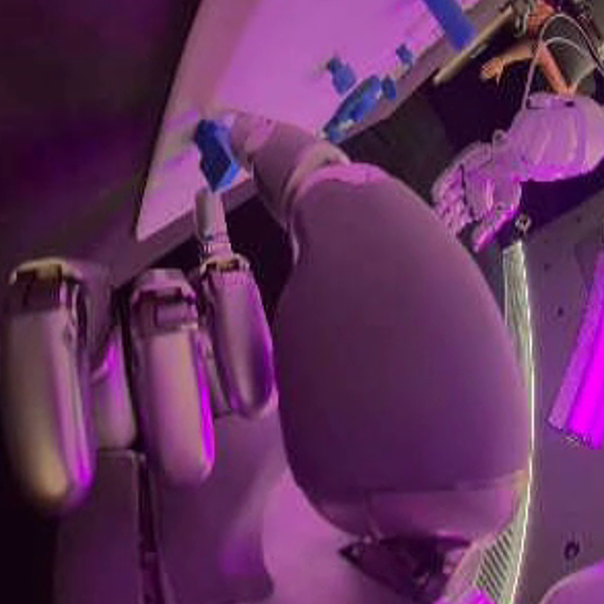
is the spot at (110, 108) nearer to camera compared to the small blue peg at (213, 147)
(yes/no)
Yes.
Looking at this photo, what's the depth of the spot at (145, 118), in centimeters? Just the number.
9.0
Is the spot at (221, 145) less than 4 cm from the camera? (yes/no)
No.
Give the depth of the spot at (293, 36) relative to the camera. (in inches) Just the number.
3.3
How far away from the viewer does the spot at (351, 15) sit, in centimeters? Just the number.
9.4
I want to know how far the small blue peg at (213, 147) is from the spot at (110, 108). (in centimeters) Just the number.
4.7
